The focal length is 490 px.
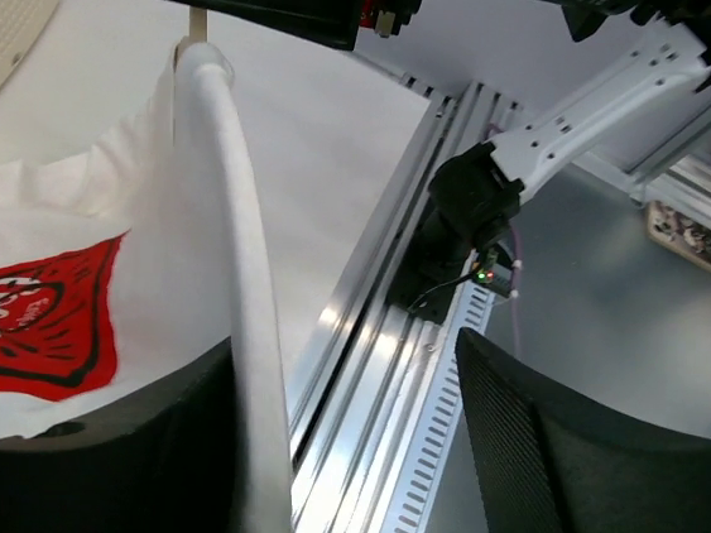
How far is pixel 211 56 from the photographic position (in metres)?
0.169

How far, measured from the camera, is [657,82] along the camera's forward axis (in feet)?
1.380

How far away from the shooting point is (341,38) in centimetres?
19.7

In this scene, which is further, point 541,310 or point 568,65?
point 568,65

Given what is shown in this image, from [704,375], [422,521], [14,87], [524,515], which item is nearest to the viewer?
[524,515]

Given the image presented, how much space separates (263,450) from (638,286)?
0.674 meters

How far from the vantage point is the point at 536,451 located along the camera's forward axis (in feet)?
0.276

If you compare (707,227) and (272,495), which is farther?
(707,227)

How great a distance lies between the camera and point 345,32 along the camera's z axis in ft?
0.644

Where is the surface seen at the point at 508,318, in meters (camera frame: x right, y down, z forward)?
(0.179, 0.062, 0.571)

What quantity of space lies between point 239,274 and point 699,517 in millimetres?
96

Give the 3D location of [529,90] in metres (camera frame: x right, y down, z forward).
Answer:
(0.261, -0.263, 0.734)

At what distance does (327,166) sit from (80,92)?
0.286 metres

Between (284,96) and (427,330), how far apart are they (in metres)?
0.344

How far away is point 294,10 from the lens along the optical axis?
7.56 inches

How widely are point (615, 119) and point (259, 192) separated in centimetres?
36.4

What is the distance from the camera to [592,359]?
57.5 cm

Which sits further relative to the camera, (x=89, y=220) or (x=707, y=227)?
(x=707, y=227)

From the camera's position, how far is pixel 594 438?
0.219 feet

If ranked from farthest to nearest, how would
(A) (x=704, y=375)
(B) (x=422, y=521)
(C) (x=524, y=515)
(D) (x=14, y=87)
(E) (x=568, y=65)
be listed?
(E) (x=568, y=65) > (A) (x=704, y=375) > (D) (x=14, y=87) > (B) (x=422, y=521) > (C) (x=524, y=515)

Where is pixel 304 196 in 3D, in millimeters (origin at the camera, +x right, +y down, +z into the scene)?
(-58, -80, 570)

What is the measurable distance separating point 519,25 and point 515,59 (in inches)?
1.94

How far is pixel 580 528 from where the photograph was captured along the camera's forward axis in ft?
0.220
